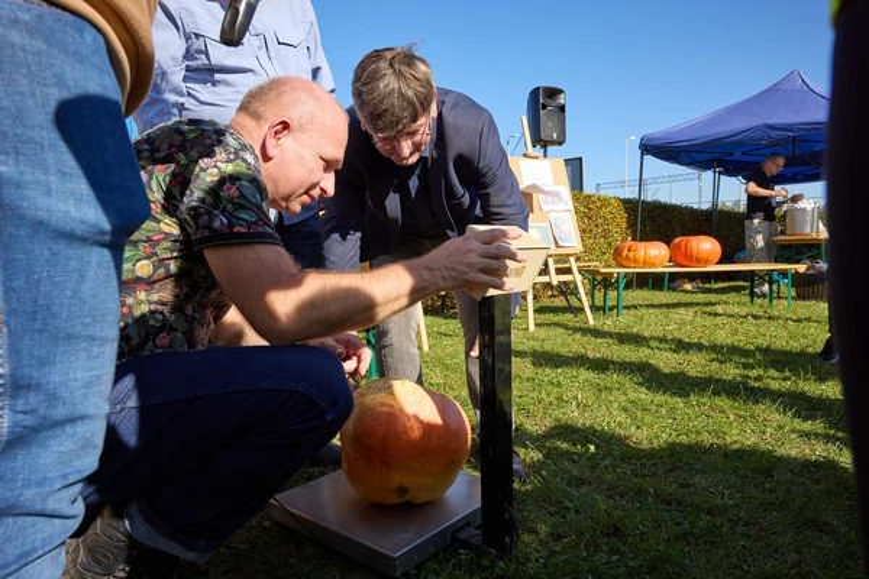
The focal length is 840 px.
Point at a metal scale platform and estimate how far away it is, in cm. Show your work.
Pixel: (377, 521)
Opposite edges: (270, 514), (478, 524)
Apparent size = √((478 - 270)² + (524 - 514)²) = 208 px
Real size ≈ 46.4 cm
Depth = focal length · real size / apparent size = 840 · 46.4 / 208 = 187.4 cm
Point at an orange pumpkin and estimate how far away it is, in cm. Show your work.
Pixel: (403, 442)
Opposite edges: (342, 448), (469, 436)
Apparent size = √((469 - 342)² + (448 - 436)²) = 128 px
Real size ≈ 28.7 cm
Depth = focal length · real size / apparent size = 840 · 28.7 / 128 = 188.3 cm
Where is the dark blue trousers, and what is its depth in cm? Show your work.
Pixel: (213, 439)
Opposite edges: (89, 508), (341, 366)
Apparent size = √((341 - 89)² + (508 - 366)²) = 289 px
Real size ≈ 54.2 cm
Depth = focal length · real size / apparent size = 840 · 54.2 / 289 = 157.5 cm
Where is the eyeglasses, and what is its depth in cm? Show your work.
Pixel: (403, 138)
Opposite edges: (372, 144), (430, 130)
Apparent size = √((430 - 372)² + (144 - 130)²) = 60 px
Real size ≈ 15.8 cm
Depth = focal length · real size / apparent size = 840 · 15.8 / 60 = 221.2 cm
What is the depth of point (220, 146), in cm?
160.0
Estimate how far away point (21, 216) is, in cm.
99.8
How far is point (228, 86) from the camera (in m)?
2.439
